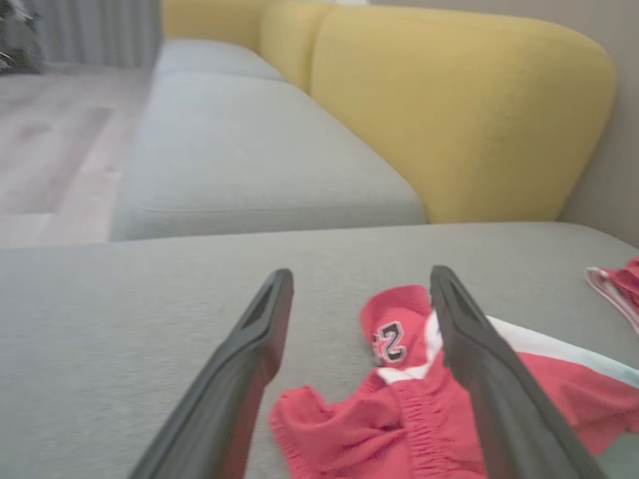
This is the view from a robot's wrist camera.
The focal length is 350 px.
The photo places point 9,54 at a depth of 2.512 m.
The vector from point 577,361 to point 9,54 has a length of 3.504 m.
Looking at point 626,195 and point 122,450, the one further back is point 626,195.
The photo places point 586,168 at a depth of 0.707 m.
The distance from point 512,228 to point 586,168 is 0.350 m.
